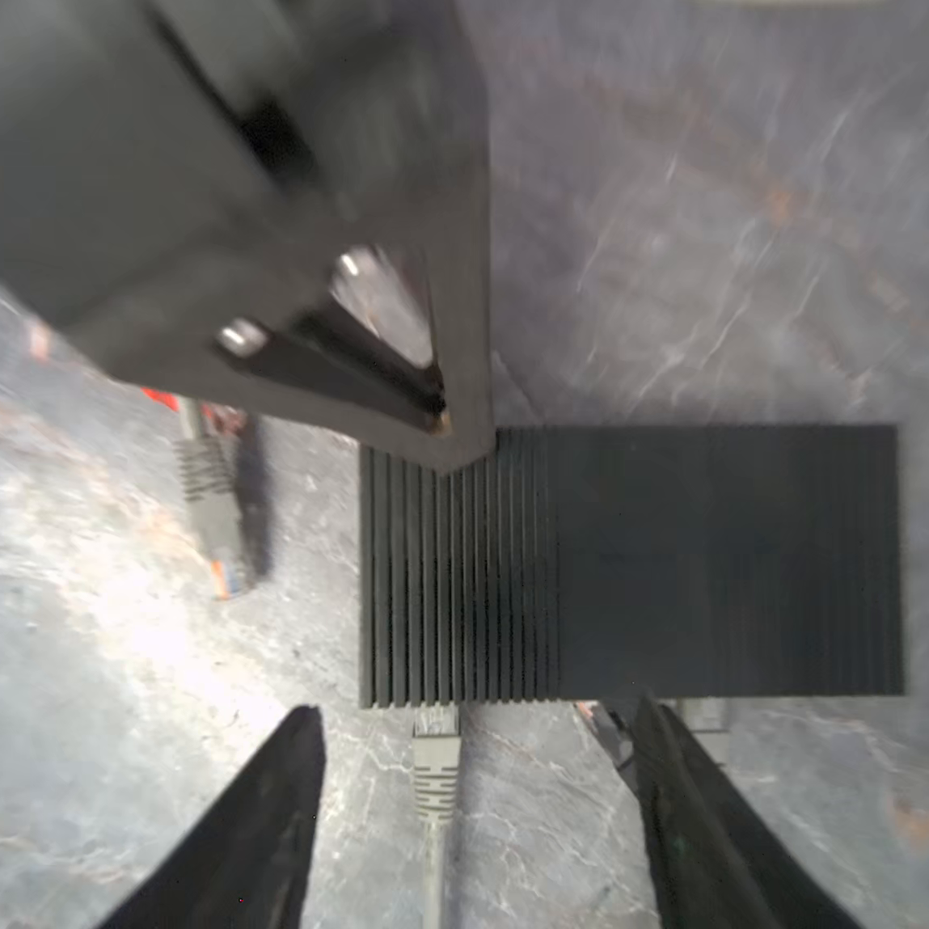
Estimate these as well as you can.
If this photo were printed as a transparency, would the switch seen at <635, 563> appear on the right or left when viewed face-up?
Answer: Right
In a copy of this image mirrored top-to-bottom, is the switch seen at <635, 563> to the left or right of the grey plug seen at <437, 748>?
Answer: Right
